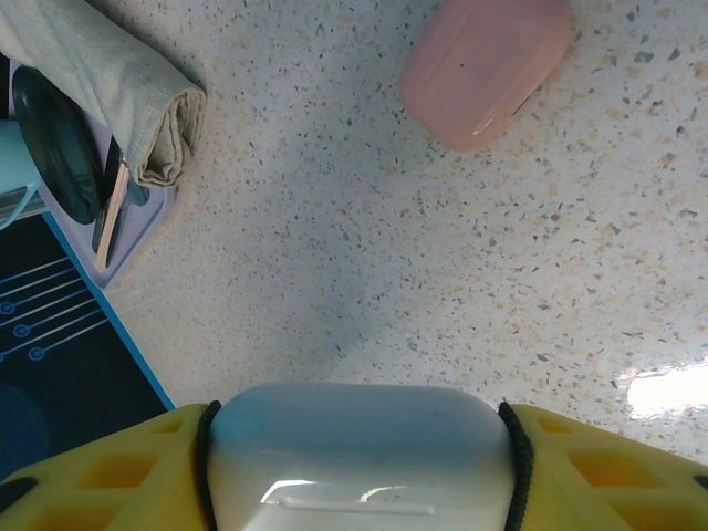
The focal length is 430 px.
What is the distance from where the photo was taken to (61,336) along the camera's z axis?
1.984 feet

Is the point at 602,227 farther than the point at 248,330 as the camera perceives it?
No

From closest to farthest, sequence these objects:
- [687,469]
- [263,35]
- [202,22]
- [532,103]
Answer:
[687,469] < [532,103] < [263,35] < [202,22]

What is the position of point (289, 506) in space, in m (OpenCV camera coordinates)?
(-0.012, 0.041, 0.075)

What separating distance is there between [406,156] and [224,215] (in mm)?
167

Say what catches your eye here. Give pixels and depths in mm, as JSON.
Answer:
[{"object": "pink case", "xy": [487, 66], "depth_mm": 143}]

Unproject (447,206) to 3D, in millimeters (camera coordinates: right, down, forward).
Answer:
(42, -29, 197)

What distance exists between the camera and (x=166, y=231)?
0.385 m

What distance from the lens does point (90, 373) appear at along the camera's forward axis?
608mm

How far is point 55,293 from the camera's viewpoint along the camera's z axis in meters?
0.620

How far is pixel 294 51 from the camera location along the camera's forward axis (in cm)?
21.5

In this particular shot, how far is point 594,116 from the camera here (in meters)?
0.146

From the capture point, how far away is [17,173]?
472mm

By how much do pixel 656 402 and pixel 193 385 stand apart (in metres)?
0.460

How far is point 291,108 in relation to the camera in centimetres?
23.3

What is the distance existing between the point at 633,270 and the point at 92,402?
0.667m

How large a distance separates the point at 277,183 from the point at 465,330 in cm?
14.0

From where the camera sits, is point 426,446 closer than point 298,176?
Yes
